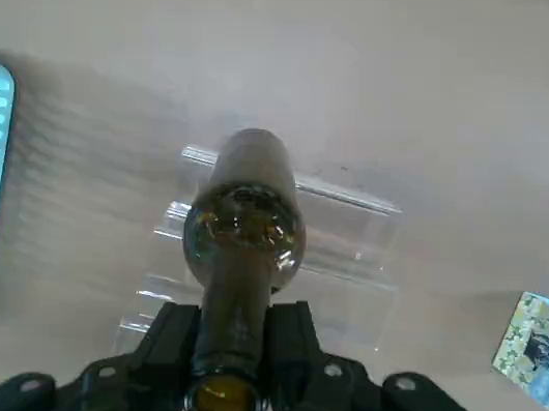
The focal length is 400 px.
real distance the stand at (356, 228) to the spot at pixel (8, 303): 18.6 in
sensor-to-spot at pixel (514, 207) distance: 21.9 in
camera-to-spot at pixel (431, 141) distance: 20.8 in
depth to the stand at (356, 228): 21.3 in
